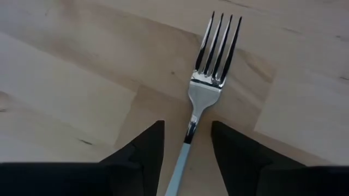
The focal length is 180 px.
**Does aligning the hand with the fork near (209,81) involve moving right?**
yes

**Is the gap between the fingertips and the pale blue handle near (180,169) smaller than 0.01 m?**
no

